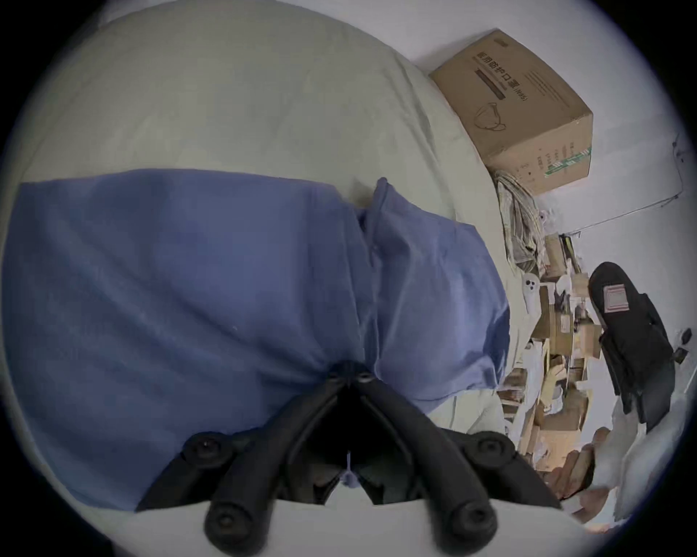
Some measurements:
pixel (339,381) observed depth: 9 cm
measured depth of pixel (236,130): 10 cm
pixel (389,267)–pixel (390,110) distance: 25 cm
